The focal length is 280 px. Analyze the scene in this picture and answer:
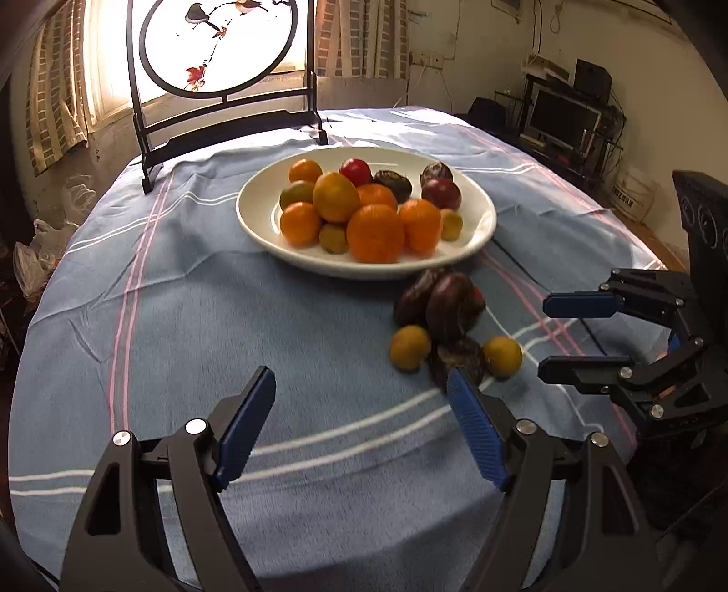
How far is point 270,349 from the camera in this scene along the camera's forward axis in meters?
0.171

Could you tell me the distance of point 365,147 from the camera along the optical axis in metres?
0.342

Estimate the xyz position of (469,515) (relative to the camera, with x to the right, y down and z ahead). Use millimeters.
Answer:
(50, 99, 93)

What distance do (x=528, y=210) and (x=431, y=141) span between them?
1.011ft

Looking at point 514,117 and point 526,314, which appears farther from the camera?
point 514,117

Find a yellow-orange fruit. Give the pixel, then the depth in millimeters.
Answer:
[410,349], 156 millimeters

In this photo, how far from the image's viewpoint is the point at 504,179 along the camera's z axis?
395 mm

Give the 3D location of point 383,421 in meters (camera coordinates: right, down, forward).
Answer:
(0.013, 0.067, 0.144)

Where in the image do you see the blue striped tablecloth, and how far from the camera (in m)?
(182,328), 0.178 m

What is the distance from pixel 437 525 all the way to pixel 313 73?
0.634m

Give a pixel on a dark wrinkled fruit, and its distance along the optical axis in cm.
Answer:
[460, 360], 15.1 cm

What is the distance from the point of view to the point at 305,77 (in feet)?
1.393

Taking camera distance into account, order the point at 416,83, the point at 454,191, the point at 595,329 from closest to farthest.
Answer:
the point at 595,329, the point at 454,191, the point at 416,83

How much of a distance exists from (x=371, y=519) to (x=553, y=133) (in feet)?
5.875

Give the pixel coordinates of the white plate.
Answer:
(478, 228)

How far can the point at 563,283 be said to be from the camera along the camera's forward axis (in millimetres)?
219

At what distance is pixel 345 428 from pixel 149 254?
264 mm

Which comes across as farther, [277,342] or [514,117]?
[514,117]

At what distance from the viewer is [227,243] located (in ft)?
0.758

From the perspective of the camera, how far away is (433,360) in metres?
0.159

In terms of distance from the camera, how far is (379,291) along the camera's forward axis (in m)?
0.208
